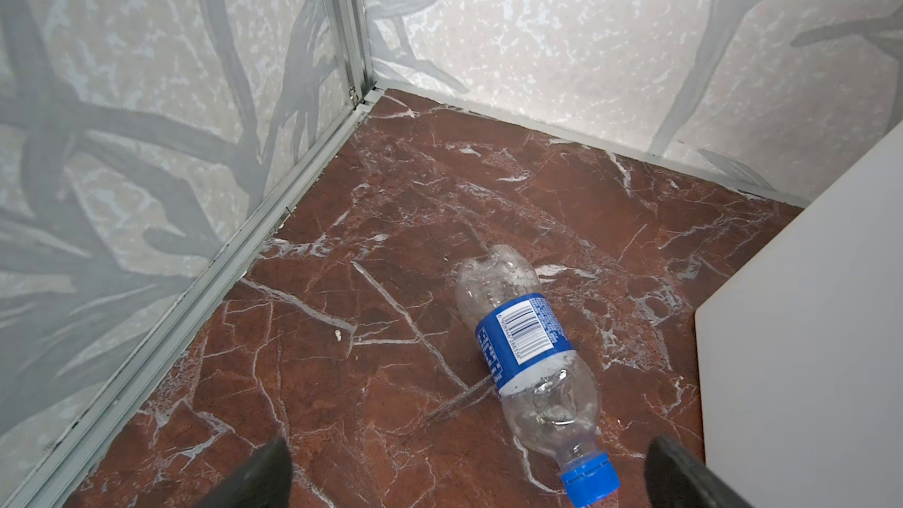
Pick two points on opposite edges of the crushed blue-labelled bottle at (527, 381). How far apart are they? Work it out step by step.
True size ≈ 5.6 cm
Edges: (499, 396), (579, 356)
Size in pixels = √((579 - 499)² + (396 - 356)²) = 89 px
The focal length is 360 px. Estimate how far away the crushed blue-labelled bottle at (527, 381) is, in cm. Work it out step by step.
Distance = focal length · true size / size in pixels = 360 · 5.6 / 89 = 22.7 cm
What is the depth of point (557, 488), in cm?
23.5
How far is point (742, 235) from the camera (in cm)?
36.2
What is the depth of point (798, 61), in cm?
33.7
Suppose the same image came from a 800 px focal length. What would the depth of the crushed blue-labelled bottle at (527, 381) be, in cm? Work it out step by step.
Distance = focal length · true size / size in pixels = 800 · 5.6 / 89 = 50.3 cm
